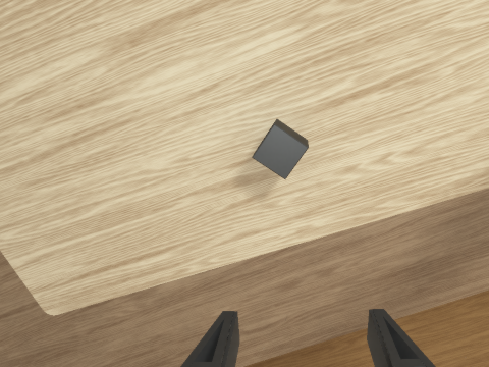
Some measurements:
Query: Is the cube less than 40cm from the gripper's fingertips?
Result: yes
Query: Point [201, 40] closer than 70cm to the fingertips?
Result: yes
Query: What is the remaining forward travel for the fingers to reach point [226, 274]? Round it.
Result: I'd say 28cm.
